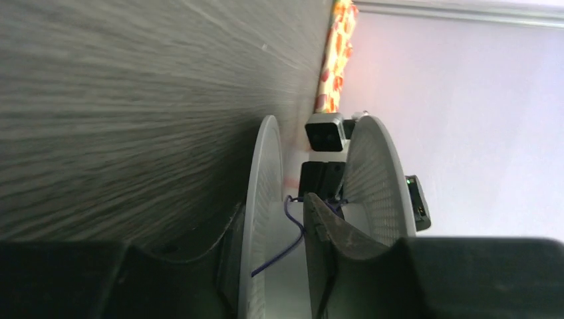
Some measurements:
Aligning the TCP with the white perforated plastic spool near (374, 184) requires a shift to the right.
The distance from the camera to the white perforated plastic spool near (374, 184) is 0.193 m.
